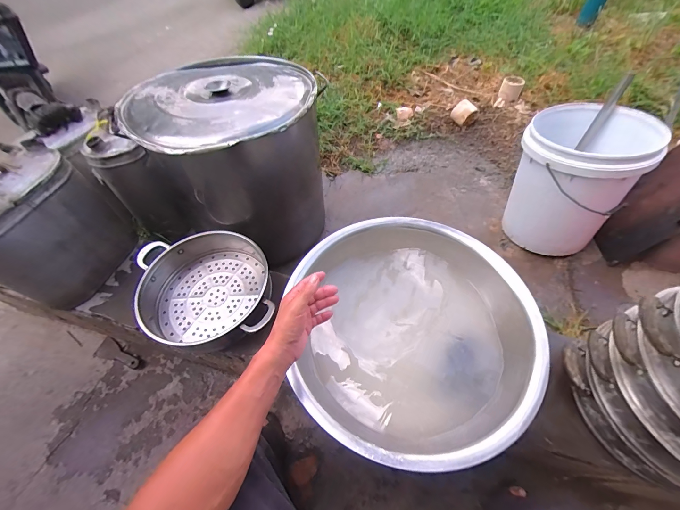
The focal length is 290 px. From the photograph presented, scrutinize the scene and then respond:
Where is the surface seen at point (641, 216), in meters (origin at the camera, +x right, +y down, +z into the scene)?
(0.912, -0.116, 0.892)

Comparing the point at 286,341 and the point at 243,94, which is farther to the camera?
the point at 243,94

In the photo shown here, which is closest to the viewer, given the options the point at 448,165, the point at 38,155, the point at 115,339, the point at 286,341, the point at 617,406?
the point at 286,341

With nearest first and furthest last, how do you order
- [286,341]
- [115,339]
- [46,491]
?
[286,341] → [46,491] → [115,339]

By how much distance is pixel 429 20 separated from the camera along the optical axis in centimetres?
189.2

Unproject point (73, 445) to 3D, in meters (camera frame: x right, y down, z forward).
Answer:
(-0.794, 0.566, 0.876)

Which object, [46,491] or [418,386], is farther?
[46,491]

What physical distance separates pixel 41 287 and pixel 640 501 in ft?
5.206

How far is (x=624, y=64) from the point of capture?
1.719 metres

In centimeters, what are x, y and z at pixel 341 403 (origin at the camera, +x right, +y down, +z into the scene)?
(0.3, 29.5, 58.4)

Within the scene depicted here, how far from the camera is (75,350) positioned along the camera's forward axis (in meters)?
1.047

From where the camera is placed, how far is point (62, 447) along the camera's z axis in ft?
2.854

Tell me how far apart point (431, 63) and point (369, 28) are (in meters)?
0.471

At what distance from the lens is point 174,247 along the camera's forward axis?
799 mm

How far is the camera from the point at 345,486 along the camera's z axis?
2.520 feet

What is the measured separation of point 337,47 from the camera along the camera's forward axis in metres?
1.825

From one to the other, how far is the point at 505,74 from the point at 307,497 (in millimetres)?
2124

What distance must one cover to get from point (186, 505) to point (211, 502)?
2.6cm

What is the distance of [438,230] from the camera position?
68.2cm

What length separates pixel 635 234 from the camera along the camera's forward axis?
2.971 feet

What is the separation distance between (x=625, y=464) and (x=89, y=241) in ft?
4.275

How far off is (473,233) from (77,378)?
1465mm

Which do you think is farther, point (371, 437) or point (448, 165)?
point (448, 165)
